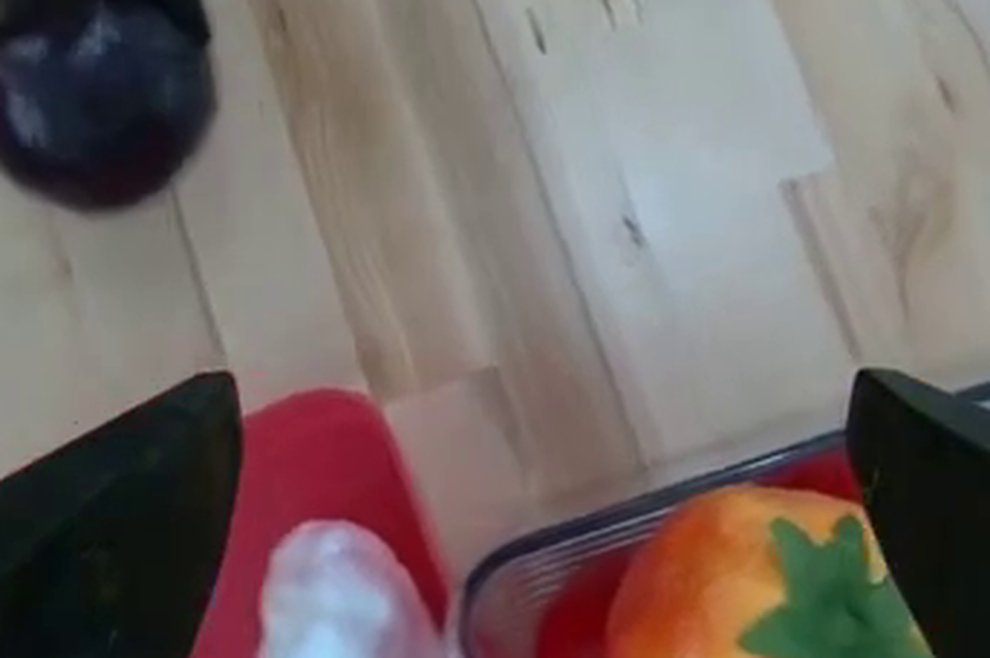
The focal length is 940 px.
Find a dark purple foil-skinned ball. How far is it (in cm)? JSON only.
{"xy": [90, 90], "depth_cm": 22.3}
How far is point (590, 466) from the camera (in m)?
0.311
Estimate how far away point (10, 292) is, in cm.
32.8
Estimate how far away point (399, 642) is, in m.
0.270
